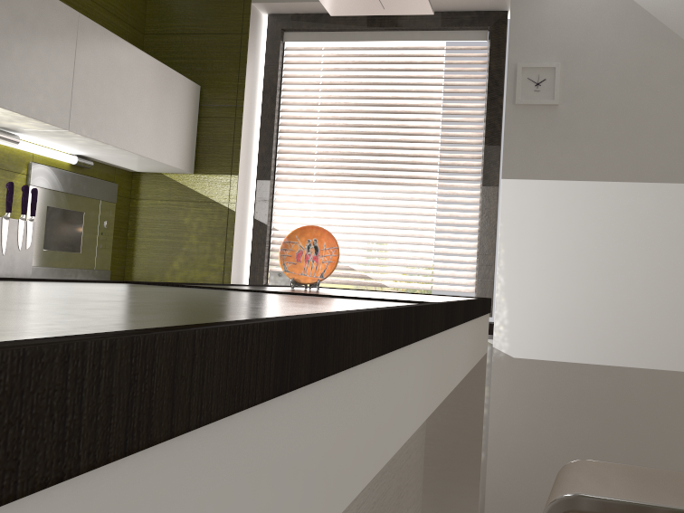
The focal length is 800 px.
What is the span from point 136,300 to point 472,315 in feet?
4.69

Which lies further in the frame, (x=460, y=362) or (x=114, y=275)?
(x=114, y=275)

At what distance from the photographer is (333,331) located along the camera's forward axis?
0.70 metres

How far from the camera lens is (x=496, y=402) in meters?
3.40

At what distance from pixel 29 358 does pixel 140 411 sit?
91mm

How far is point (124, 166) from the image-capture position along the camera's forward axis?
12.3ft

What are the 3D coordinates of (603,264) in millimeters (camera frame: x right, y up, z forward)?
(1089, -34, 3320)

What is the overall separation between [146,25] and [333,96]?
1006 mm

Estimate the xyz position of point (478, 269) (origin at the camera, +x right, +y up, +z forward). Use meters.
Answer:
(0.63, -0.06, 3.71)

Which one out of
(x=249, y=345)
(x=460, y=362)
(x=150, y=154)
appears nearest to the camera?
(x=249, y=345)

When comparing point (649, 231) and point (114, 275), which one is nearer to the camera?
point (649, 231)

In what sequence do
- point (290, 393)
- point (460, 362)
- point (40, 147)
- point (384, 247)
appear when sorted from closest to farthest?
1. point (290, 393)
2. point (460, 362)
3. point (40, 147)
4. point (384, 247)

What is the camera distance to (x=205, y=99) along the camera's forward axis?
12.8ft

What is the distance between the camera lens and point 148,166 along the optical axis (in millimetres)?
3730

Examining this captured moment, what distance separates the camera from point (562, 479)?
6.30 ft

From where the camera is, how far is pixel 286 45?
45.0 feet

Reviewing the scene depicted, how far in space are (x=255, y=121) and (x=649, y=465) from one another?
2.39 m

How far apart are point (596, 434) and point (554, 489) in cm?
152

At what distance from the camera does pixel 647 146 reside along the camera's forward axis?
3296mm

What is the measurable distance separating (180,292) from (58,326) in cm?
79

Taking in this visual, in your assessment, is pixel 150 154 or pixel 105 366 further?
pixel 150 154

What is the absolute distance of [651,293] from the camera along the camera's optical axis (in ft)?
10.7

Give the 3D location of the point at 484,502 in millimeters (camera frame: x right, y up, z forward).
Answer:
(618, -1065, 3505)
